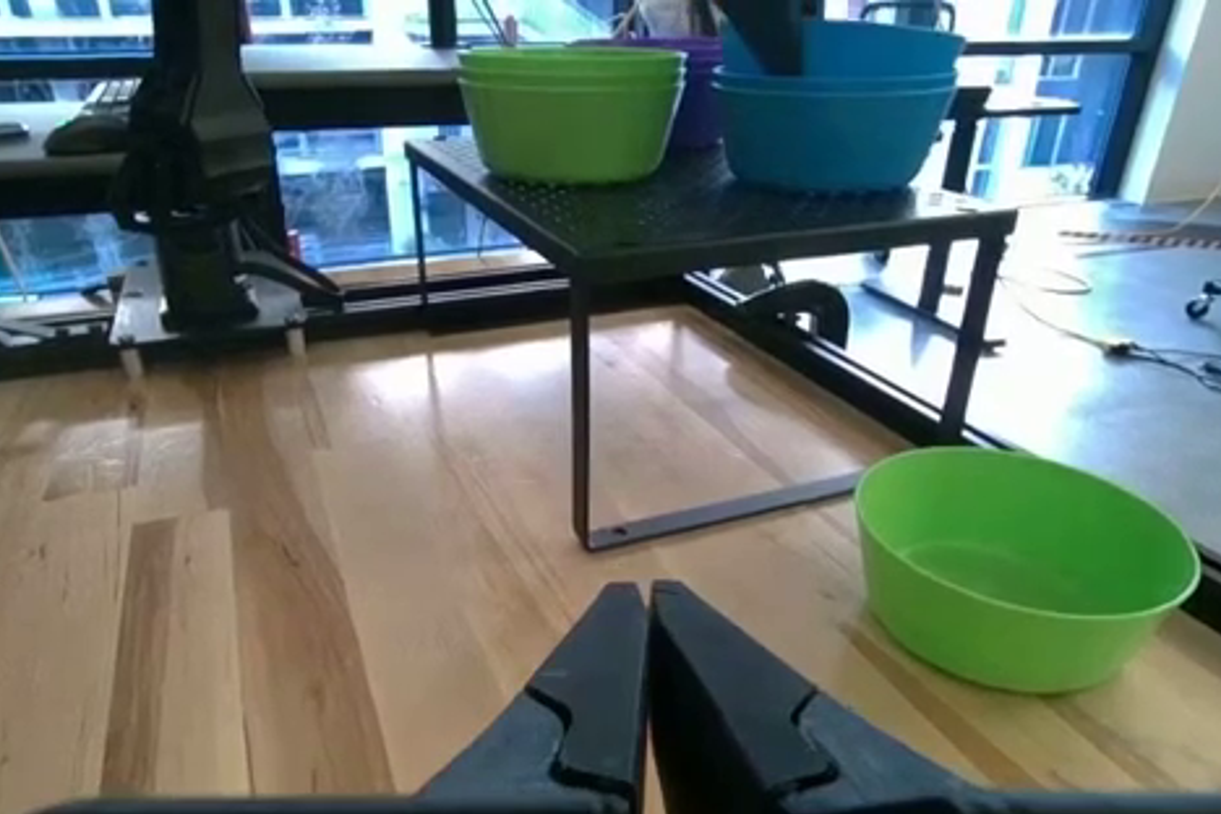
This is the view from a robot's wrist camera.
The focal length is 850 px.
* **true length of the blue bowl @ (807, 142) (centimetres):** 10
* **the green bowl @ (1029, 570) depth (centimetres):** 37
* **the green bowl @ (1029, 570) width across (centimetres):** 11
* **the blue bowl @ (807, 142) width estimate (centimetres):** 4
